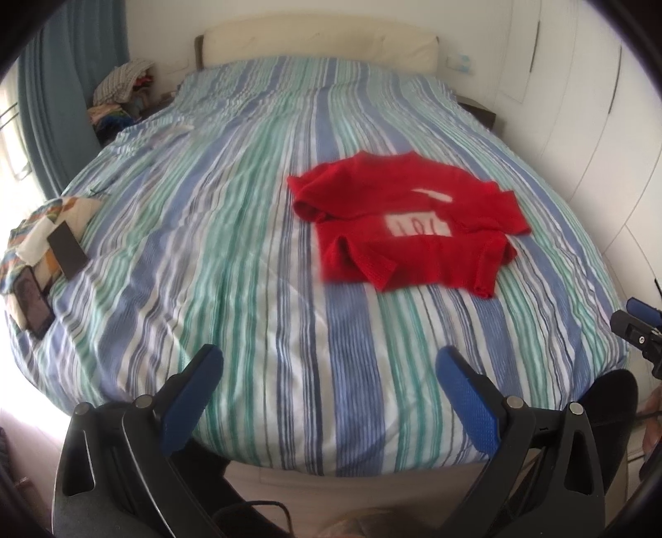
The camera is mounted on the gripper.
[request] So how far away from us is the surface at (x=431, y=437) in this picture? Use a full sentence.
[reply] Seen from the camera, the surface at (x=431, y=437) lies at a depth of 21.2 cm.
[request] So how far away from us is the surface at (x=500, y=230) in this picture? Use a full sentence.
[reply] Seen from the camera, the surface at (x=500, y=230) lies at a depth of 41.0 cm.
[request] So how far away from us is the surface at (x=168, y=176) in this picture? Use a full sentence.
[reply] Seen from the camera, the surface at (x=168, y=176) lies at a depth of 50.9 cm.
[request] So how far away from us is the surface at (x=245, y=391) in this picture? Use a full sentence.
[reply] Seen from the camera, the surface at (x=245, y=391) lies at a depth of 23.6 cm.
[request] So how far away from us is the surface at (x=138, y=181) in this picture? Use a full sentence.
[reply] Seen from the camera, the surface at (x=138, y=181) lies at a depth of 50.4 cm.
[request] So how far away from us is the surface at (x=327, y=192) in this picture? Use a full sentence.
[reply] Seen from the camera, the surface at (x=327, y=192) lies at a depth of 40.8 cm.
